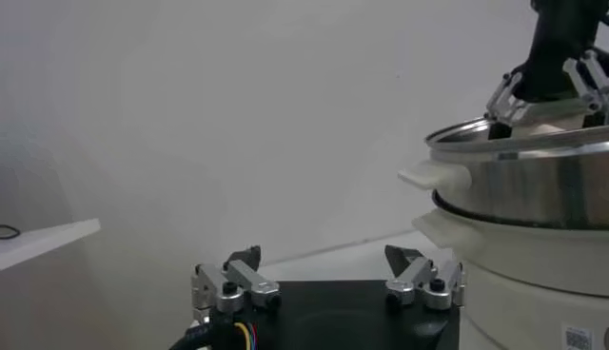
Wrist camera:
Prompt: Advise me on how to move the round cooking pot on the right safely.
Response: Hold it by the side handles.

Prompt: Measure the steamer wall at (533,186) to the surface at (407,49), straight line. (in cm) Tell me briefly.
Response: My estimate is 45.6 cm.

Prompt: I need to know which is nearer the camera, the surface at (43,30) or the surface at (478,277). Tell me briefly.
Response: The surface at (478,277), it seems.

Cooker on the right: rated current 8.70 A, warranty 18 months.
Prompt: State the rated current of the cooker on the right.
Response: The cooker's rated current is 8.70 A.

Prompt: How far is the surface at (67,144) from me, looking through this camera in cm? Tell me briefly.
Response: It's roughly 64.6 cm from the lens.

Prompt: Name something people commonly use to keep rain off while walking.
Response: An umbrella.

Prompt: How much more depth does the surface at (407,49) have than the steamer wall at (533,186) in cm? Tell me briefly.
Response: Approximately 37.5 cm.

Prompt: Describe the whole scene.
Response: A black gripper with silver linkages is at the bottom of the view, facing a plain pale wall. On the right is a round, tiered appliance with a metal section and white side handles, and another robot gripper reaches over its top. The edge of a white surface shows on the left.

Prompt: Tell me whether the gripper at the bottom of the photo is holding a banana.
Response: No, there is no banana in the gripper.

